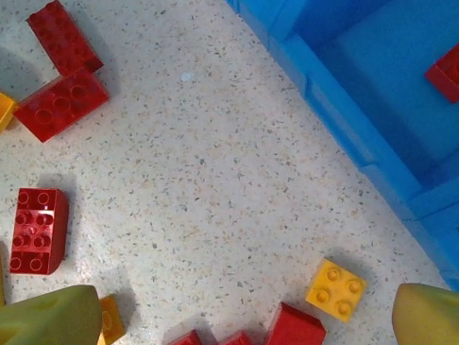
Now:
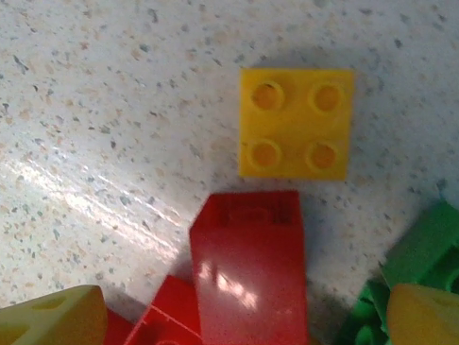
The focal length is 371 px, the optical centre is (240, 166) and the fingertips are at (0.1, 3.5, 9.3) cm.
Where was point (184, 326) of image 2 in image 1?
out of view
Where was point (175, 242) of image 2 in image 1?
[251, 316]
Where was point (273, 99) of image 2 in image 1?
[333, 276]
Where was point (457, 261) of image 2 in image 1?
out of view
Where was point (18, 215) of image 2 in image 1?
[183, 264]
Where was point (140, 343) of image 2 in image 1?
out of view
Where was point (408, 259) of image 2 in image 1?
out of view
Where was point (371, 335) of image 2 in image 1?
out of view
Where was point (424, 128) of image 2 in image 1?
[384, 320]
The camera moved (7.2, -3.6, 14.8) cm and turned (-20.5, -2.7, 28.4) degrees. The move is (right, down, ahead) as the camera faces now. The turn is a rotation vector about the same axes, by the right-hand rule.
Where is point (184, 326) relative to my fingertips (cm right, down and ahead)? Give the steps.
In image 1: out of view, so can't triangulate
Depth by eye ≈ 11.8 cm
Right of the camera = (x - centre x) × depth / focal length = (184 - 240) × 11.8 / 371 = -1.8 cm
Down from the camera = (y - centre y) × depth / focal length = (326 - 166) × 11.8 / 371 = 5.1 cm
Offset = (right, down, depth) - fingertips = (-1.8, 5.1, 11.8) - (0.1, 3.5, 9.3) = (-1.9, 1.6, 2.5) cm
Would the fingertips close on that exact spot? no
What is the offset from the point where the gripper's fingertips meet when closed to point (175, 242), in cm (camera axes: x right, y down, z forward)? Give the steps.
In image 1: (251, 316)
Lens distortion: small
With the camera's turn undone = (251, 316) rotated by (20.5, 2.7, -28.4) degrees = (301, 156)
Parallax in x = 301 - 175 = 126 px
Pixels from centre = 301 - 240 = 61 px
Depth = (focal length × move right - pixels from centre × move ahead) / parallax = (371 × 7.2 - 61 × 14.8) / 126 = (2671.2 - 902.8) / 126 = 1768.4 / 126 = 14.0 cm
Right of the camera = (x - centre x) × depth / focal length = (175 - 240) × 14.0 / 371 = -2.5 cm
Down from the camera = (y - centre y) × depth / focal length = (242 - 166) × 14.0 / 371 = 2.9 cm
Offset = (right, down, depth) - fingertips = (-2.5, 2.9, 14.0) - (0.1, 3.5, 9.3) = (-2.6, -0.6, 4.7) cm
Would the fingertips close on that exact spot? no
